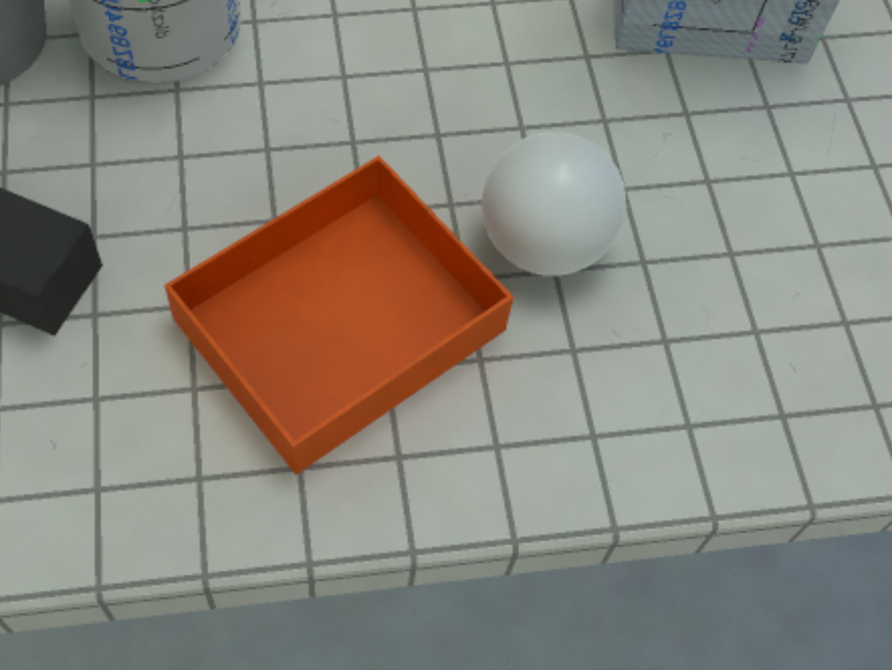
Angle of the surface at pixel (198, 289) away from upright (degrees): 0
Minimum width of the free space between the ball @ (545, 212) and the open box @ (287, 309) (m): 0.011
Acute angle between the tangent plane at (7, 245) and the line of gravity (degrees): 90
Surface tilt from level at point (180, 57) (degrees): 90
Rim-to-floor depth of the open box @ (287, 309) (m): 0.024
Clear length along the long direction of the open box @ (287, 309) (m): 0.100
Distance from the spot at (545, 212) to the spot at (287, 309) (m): 0.110
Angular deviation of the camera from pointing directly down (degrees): 29
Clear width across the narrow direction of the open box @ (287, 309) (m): 0.081
